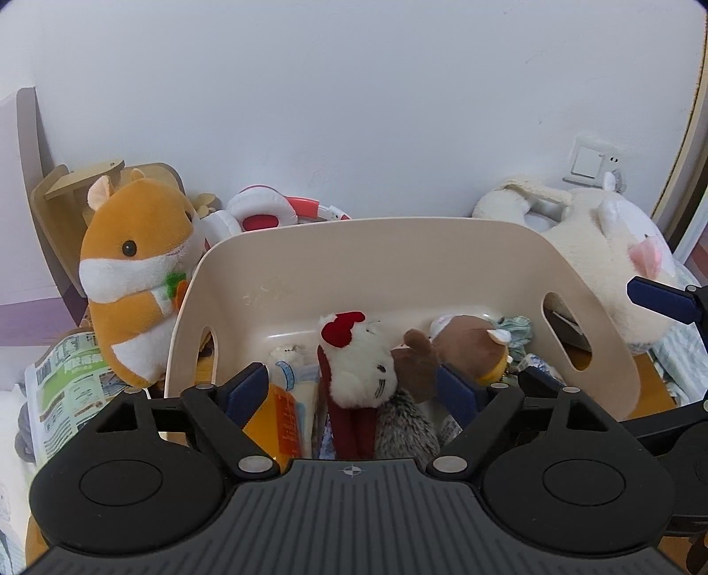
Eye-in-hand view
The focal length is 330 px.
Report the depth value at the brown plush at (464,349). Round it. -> approximately 0.23 m
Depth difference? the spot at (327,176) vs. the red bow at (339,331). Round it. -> approximately 0.18 m
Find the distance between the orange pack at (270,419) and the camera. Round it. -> approximately 0.18 m
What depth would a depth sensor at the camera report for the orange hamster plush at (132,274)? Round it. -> approximately 0.20 m
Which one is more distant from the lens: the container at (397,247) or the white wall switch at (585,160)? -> the white wall switch
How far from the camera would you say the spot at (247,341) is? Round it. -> approximately 0.30 m
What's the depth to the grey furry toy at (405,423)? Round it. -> approximately 0.22 m
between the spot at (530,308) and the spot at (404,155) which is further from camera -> the spot at (404,155)
